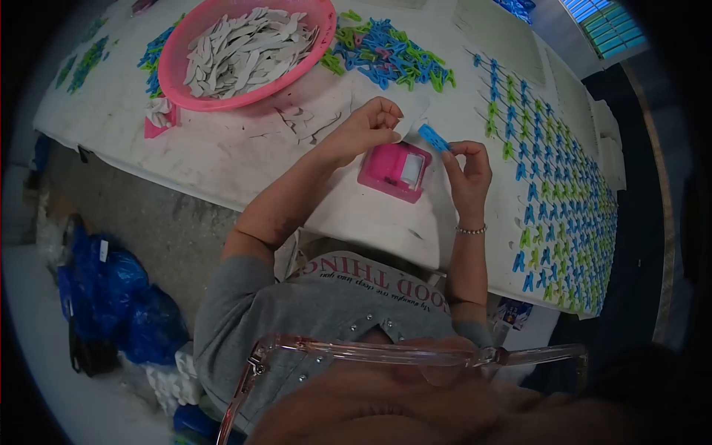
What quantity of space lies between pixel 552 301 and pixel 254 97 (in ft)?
2.981

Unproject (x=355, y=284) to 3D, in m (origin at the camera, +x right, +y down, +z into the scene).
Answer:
(0.006, 0.069, 0.274)

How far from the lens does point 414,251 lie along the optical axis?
0.419 metres

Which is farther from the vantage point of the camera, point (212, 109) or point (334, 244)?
point (334, 244)

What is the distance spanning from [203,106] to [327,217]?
290 millimetres

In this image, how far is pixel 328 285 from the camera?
264mm

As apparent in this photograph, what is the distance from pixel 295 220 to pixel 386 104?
0.224 m

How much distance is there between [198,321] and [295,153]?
0.314m

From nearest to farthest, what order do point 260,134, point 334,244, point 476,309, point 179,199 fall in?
point 476,309, point 260,134, point 334,244, point 179,199

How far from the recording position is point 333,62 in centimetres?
37.4

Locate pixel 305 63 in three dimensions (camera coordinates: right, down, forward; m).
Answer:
(-0.072, -0.260, 0.287)

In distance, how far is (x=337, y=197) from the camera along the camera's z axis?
0.400m

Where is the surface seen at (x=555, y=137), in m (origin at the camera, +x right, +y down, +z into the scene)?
(0.663, -0.296, 0.471)

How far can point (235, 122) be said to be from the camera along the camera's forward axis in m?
0.369

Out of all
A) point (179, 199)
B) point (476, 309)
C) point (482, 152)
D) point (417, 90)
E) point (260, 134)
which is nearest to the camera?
point (482, 152)

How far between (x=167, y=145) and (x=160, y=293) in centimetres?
134.6

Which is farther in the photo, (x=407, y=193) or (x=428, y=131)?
(x=407, y=193)

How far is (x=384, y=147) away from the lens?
14.56 inches

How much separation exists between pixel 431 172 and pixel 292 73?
308 millimetres

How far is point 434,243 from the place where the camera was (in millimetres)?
423

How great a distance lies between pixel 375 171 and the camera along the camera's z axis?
0.370m

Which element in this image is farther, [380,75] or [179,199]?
[179,199]

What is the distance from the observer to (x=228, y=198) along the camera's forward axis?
38.1cm
